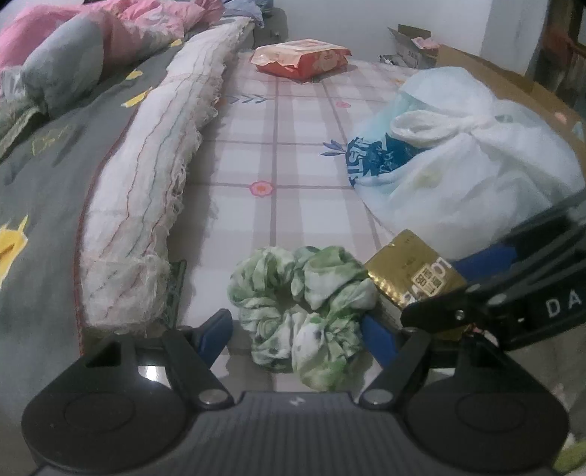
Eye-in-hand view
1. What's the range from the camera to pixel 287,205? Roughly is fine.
23 centimeters
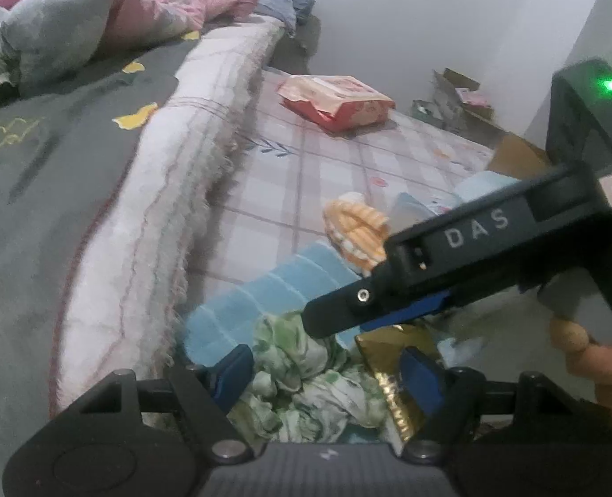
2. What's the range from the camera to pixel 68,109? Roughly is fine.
26 centimeters
